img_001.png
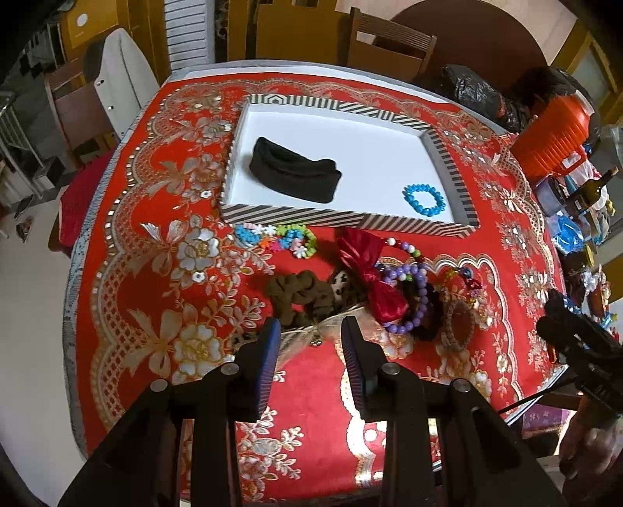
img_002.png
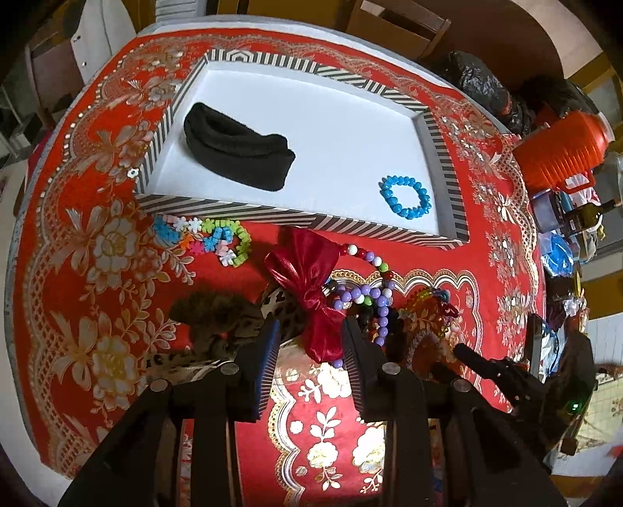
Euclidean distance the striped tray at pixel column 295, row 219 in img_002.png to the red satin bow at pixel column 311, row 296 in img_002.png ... 0.062m.
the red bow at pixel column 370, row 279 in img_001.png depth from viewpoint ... 0.224m.
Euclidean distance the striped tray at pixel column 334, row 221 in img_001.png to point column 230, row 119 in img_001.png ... 0.252m.
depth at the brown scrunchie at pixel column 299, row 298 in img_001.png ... 0.207m.
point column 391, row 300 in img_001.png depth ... 0.226m.
